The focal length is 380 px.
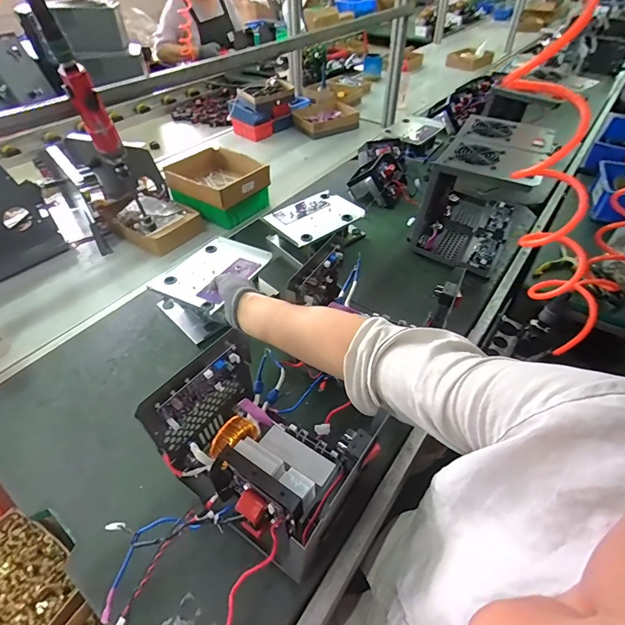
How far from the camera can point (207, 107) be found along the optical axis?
1.722 m

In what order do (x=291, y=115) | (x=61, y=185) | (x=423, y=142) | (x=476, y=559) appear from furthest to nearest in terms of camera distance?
1. (x=291, y=115)
2. (x=423, y=142)
3. (x=61, y=185)
4. (x=476, y=559)

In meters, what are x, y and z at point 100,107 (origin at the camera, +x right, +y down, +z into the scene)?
(-0.315, -0.304, 0.562)

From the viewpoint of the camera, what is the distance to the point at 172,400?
0.401 meters

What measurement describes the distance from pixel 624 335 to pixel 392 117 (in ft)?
3.309

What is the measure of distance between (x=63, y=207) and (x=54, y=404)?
65.6 cm

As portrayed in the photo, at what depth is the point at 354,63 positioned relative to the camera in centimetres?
186.3

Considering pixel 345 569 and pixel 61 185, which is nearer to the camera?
pixel 345 569

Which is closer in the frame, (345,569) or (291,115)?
(345,569)

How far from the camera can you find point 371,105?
1485mm

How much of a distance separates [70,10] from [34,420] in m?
1.843

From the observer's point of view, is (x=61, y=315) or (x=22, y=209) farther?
(x=22, y=209)

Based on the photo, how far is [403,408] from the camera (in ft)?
1.203

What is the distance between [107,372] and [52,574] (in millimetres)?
288

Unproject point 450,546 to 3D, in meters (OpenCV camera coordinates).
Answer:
(0.114, 0.193, 0.312)

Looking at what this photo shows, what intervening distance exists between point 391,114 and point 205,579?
4.645 feet

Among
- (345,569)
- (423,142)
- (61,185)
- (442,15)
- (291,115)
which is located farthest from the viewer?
(442,15)

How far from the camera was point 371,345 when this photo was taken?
397 mm

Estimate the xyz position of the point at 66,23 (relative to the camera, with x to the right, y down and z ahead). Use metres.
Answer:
(-1.047, -1.232, 1.615)

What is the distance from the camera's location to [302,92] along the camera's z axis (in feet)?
4.919

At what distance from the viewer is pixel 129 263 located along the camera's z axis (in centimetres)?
90.6

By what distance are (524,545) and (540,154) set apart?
0.743 metres

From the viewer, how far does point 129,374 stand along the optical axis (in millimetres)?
648
